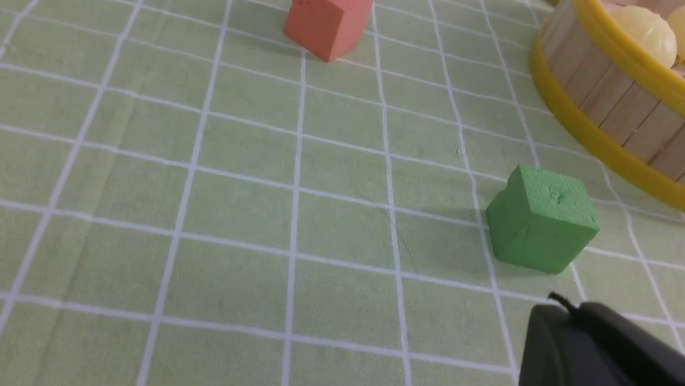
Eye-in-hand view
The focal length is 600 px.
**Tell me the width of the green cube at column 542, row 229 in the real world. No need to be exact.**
5 centimetres.

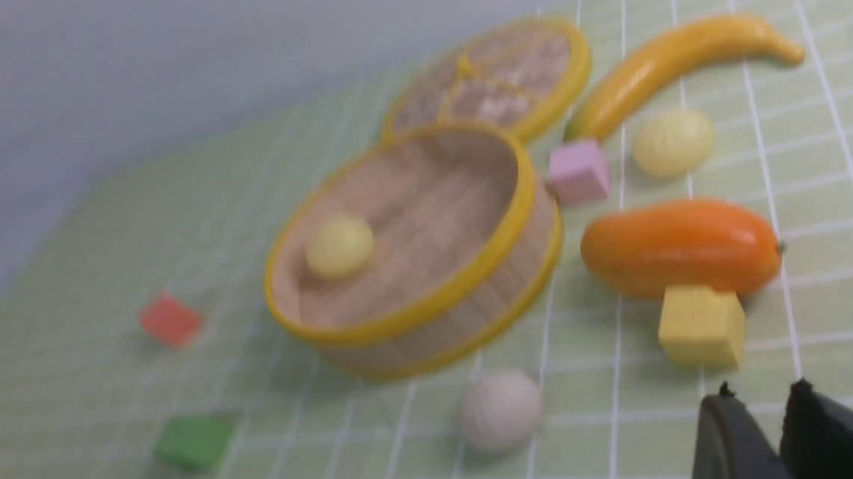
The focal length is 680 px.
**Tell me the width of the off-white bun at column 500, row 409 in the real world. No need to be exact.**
5 centimetres.

